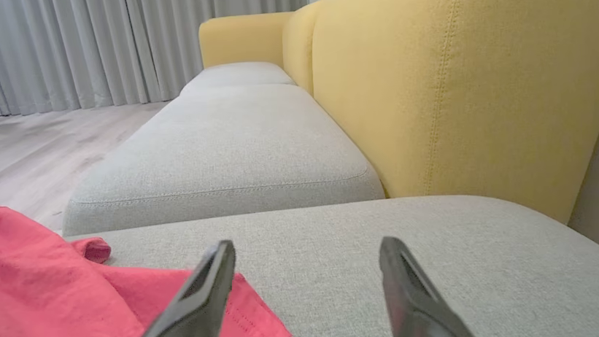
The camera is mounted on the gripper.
**Checking: how far is the yellow backrest near (462, 76) from the point at (152, 62)? Answer in millimetres.**
Approximately 3429 millimeters.

**Can you tell how far the yellow backrest near (462, 76) is from the camera? Answer in millimetres.**
Approximately 515 millimeters.

**From the camera, how far is the point at (145, 148)? Answer in millimetres.**
Approximately 738 millimeters.

**So how far away from us is the point at (152, 62) in this picture? Answer in millimetres.**
Approximately 3453 millimeters.

**Checking: how far is the point at (133, 316) from my camera right now? Answer in millimetres.**
Approximately 203 millimeters.

